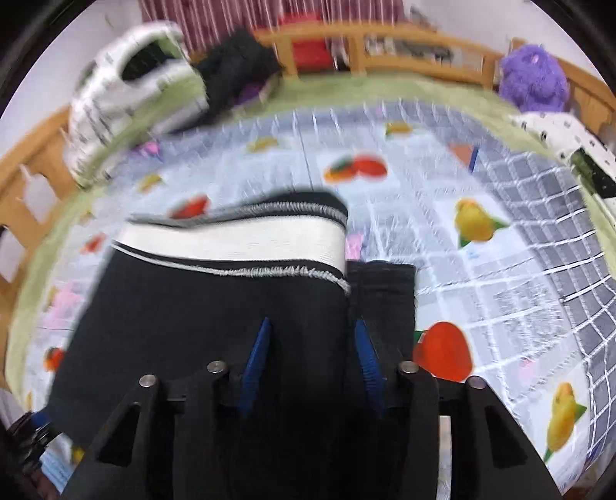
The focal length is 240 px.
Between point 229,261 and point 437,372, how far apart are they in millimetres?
170

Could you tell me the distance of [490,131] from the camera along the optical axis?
1.231ft

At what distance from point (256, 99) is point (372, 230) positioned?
55.9cm

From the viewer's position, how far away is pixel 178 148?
0.470 m

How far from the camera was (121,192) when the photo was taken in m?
0.385

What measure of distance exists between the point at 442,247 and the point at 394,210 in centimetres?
7.0

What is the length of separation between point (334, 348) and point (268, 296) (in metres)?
0.048

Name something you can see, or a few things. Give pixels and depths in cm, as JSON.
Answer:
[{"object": "green blanket", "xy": [385, 92], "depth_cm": 55.6}, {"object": "pants", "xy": [200, 330], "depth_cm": 13.0}]

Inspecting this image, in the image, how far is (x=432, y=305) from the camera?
0.179m

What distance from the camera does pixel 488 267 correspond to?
19.1 cm

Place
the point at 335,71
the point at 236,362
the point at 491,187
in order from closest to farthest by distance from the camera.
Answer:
1. the point at 236,362
2. the point at 491,187
3. the point at 335,71

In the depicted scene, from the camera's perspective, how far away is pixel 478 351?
0.485 ft

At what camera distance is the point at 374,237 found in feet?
0.759

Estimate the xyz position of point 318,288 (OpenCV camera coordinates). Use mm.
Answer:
(3, 15, 133)

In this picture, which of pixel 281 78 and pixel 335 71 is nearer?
pixel 281 78

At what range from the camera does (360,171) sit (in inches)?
11.64

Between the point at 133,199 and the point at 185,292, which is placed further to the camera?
the point at 133,199

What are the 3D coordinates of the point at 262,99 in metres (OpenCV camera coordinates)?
(-0.144, -0.464, 0.551)
